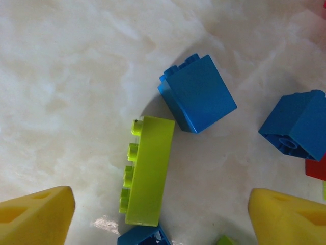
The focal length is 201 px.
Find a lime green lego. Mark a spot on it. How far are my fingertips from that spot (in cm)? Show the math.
Where the fingertips would meet: at (161, 197), depth ~ 9.4 cm
Lime green lego: at (147, 171), depth ~ 11.6 cm
Ahead = object depth - fingertip depth = 11.6 - 9.4 = 2.2 cm
Right of the fingertips ~ -0.8 cm
Down from the fingertips ~ -0.7 cm
Total distance = sqrt(ahead**2 + right**2 + down**2) = sqrt(2.2**2 + (-0.8)**2 + (-0.7)**2) = 2.4 cm
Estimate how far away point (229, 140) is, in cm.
15.9
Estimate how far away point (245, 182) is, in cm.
16.2
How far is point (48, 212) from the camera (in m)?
0.07
